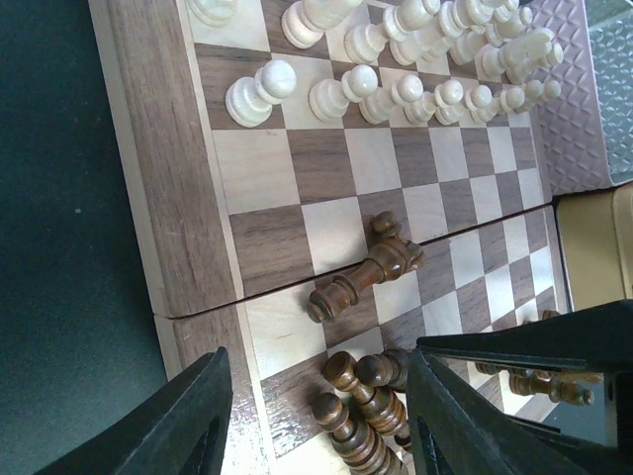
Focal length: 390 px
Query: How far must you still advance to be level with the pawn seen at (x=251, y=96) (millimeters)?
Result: 63 millimeters
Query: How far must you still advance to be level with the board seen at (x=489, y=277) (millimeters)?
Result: 128 millimeters
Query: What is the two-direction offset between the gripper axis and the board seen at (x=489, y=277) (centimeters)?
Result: right: 10.0 centimeters; down: 4.9 centimeters
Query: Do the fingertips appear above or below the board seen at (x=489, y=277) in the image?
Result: below
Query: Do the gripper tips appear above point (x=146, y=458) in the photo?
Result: yes
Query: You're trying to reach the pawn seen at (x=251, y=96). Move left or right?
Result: left
